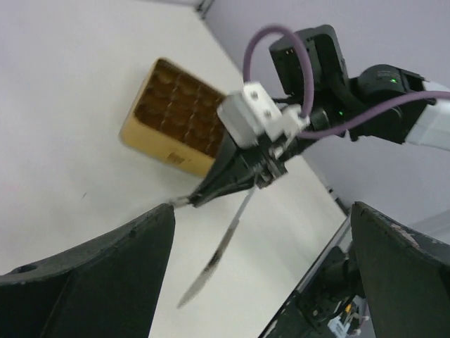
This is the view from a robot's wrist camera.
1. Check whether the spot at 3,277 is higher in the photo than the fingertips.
no
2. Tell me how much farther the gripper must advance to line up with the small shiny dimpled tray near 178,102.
0.350m
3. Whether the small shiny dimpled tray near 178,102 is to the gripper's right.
no
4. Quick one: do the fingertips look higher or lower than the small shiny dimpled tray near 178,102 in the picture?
lower
